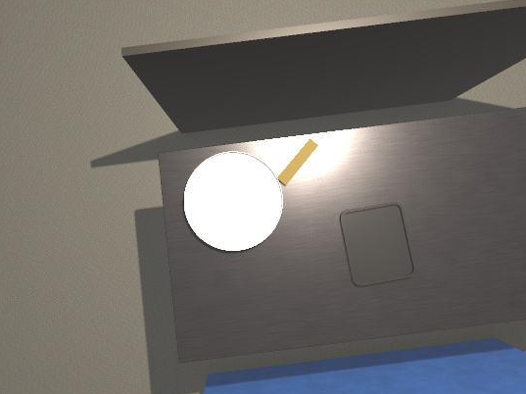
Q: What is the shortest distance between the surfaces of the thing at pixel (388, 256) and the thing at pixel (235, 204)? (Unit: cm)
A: 16
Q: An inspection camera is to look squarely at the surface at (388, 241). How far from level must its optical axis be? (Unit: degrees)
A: 90
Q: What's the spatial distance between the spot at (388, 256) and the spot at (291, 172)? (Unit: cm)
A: 35
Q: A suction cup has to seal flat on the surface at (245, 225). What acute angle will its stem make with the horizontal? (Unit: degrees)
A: 90
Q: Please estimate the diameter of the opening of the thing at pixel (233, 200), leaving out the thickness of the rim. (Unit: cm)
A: 27
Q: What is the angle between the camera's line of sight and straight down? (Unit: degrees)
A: 4
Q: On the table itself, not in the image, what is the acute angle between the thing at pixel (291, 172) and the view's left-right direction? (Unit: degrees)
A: 50
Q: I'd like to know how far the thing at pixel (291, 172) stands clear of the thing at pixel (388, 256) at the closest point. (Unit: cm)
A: 17
